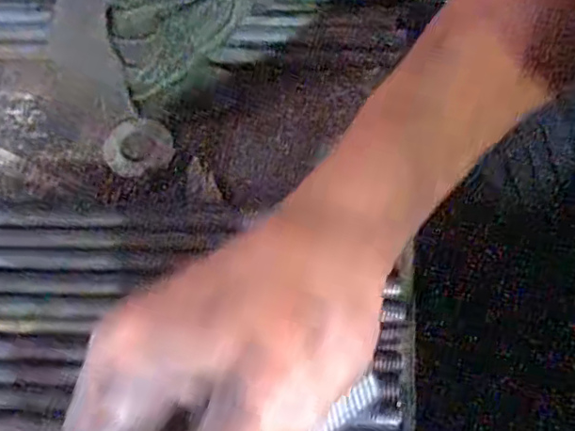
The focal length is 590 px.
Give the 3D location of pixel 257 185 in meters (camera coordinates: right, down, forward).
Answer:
(-0.019, -0.018, 0.368)

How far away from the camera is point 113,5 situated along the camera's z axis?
35.0 cm

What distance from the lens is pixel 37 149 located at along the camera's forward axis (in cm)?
40.0

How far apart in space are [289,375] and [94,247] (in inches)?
7.43

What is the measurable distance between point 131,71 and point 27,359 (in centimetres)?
18.0

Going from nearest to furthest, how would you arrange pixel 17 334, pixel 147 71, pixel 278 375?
pixel 278 375 < pixel 17 334 < pixel 147 71

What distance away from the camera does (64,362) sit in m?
0.300

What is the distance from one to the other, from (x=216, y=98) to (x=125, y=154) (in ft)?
0.227

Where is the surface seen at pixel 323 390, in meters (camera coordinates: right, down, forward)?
(0.010, 0.048, 0.160)

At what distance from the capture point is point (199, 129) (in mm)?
386

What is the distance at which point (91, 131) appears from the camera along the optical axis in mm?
403

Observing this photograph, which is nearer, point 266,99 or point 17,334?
point 17,334

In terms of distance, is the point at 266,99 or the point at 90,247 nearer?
the point at 90,247

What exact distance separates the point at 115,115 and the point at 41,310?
0.149m

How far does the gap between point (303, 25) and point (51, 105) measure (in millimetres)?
180

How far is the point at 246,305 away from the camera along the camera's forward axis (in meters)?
0.166

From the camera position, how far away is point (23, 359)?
0.997 feet

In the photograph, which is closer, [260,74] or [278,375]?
[278,375]

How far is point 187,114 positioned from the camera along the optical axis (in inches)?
15.31

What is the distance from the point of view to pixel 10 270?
12.43 inches

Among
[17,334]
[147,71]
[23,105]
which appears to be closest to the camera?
[17,334]

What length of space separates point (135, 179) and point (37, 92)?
10.6 centimetres

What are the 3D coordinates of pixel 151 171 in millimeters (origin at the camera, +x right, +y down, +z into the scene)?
(-86, -28, 378)
